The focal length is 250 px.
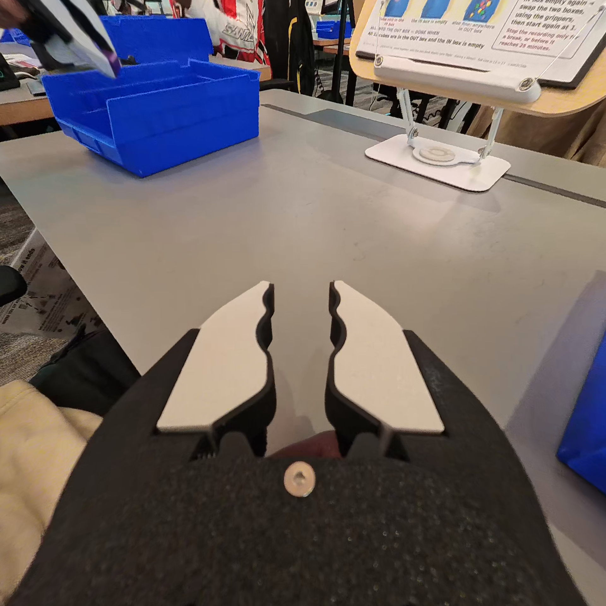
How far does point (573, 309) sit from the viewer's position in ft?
0.80

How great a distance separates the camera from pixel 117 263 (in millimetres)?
275

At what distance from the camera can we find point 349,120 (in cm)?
62.5

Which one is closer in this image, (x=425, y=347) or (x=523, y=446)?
(x=425, y=347)

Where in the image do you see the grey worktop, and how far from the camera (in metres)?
(295,213), 0.347 metres

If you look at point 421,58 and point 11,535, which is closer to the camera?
point 11,535

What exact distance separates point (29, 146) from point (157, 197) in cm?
35.1

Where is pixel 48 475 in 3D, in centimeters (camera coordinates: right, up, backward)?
(-21.8, -14.8, -21.8)

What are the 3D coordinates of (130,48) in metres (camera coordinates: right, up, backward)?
(-0.446, 0.660, -0.659)

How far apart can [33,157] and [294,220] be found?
1.635 feet

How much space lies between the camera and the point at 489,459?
56mm

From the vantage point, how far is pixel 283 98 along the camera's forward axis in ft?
2.46

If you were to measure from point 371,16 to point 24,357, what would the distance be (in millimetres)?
1487

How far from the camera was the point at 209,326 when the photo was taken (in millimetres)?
94

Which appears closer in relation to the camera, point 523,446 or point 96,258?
point 523,446

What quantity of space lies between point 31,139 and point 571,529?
2.940 ft

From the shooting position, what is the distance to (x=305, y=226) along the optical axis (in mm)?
328

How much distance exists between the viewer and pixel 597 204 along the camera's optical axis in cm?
37.7
